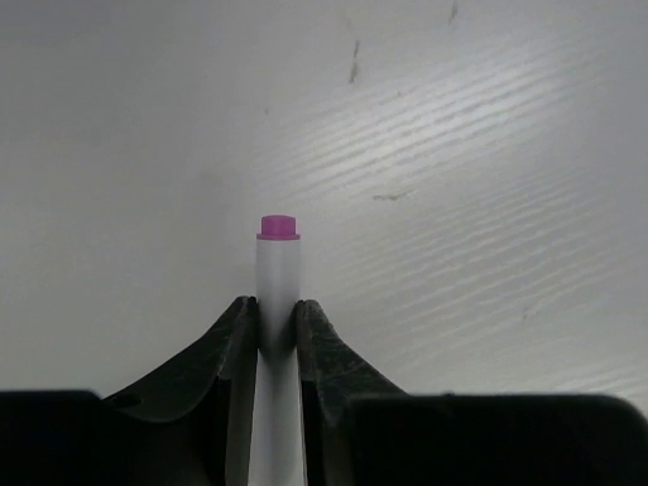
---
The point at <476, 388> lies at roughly 18.9cm from the camera.
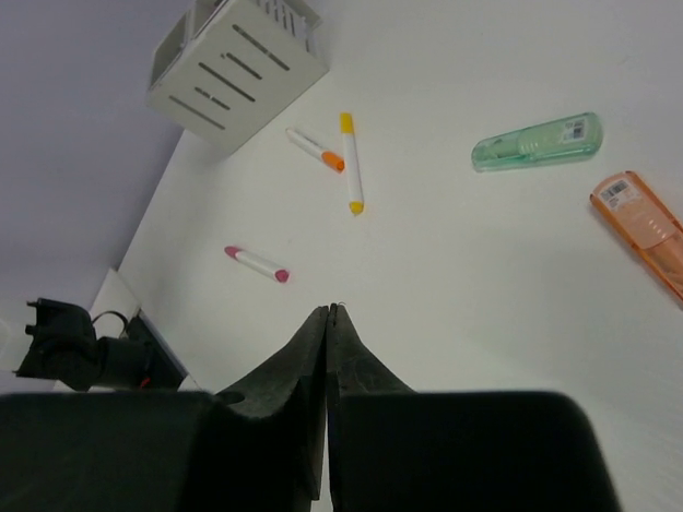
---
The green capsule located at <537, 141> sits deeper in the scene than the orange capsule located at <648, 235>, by 6.1cm.
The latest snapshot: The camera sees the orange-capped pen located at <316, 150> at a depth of 45.7cm.
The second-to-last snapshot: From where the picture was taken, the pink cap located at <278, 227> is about 14.1cm away.
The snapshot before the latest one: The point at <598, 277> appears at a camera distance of 18.8cm.
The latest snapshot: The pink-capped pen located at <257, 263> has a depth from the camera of 46.6cm.
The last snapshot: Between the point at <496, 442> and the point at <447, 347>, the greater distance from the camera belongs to the point at <447, 347>.
